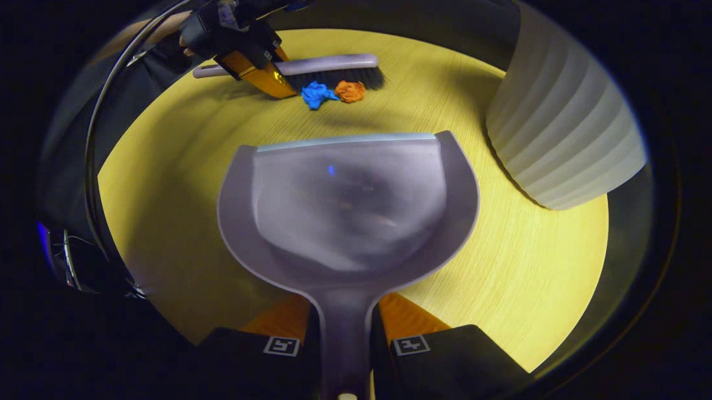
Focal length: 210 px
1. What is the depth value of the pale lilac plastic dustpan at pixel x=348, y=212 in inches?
6.4 in
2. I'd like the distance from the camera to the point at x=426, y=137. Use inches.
6.6 in
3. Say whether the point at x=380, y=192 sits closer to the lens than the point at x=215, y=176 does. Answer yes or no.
Yes
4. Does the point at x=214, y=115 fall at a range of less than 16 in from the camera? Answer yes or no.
Yes
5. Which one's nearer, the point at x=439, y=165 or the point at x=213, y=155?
The point at x=439, y=165
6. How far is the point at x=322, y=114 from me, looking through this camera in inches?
8.4 in
